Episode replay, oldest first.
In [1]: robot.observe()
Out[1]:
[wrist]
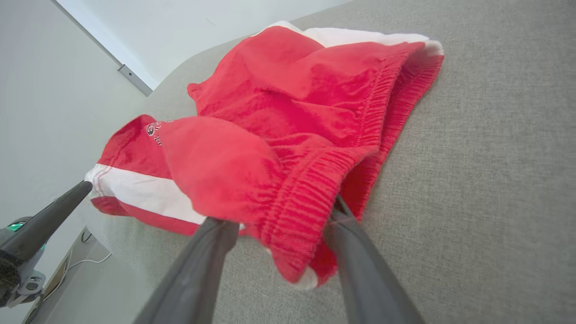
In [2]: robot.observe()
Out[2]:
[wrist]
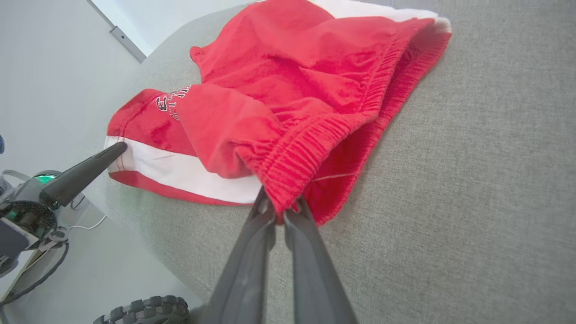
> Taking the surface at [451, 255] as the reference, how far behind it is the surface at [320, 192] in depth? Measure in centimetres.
3.8 cm
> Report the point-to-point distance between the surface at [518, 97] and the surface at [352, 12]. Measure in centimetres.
15.4 cm
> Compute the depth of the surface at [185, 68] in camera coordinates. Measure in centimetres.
34.2 cm
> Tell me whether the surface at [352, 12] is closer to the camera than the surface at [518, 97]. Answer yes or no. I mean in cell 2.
no
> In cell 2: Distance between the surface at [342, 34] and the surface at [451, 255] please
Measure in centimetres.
16.8 cm
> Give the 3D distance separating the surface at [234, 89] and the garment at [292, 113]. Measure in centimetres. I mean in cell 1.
9.4 cm
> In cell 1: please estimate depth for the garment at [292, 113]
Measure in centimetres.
18.7 cm
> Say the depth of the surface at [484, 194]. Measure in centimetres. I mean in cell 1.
11.5 cm
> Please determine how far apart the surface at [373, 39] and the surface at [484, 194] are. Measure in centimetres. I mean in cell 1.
14.9 cm
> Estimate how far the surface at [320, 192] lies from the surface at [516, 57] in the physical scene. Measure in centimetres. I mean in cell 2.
16.0 cm
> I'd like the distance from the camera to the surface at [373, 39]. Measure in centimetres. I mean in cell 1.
19.1 cm
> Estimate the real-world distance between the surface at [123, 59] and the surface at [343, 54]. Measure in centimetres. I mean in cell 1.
124.0 cm
